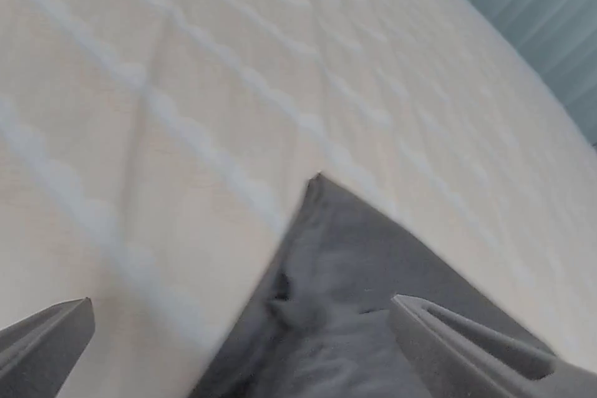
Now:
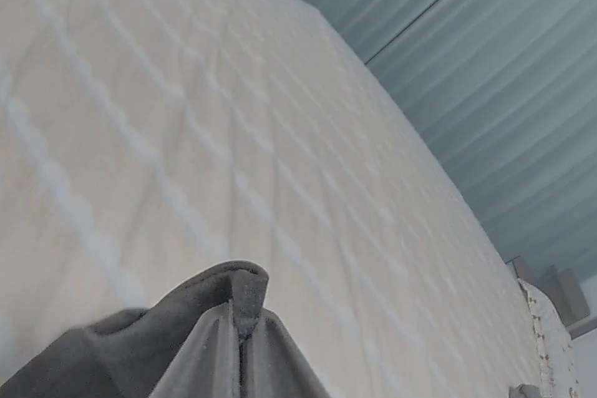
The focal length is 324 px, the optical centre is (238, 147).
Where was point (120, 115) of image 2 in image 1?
[273, 27]
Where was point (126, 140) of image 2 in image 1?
[288, 45]
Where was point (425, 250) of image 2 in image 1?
[523, 125]
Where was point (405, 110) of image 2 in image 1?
[469, 2]
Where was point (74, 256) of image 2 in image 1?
[295, 133]
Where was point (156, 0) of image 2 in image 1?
out of view
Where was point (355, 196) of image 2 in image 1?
[459, 78]
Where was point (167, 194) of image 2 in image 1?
[334, 82]
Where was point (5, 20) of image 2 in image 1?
out of view
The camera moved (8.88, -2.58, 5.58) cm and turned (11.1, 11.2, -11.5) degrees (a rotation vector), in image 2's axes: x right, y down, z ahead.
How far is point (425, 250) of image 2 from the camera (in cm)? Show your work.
In image 1: (523, 125)
Lens distortion: too large to triangulate
Depth by eye: about 52.0 cm
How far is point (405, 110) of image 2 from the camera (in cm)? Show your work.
In image 1: (469, 2)
Lens distortion: too large to triangulate
Depth by eye: about 140.3 cm
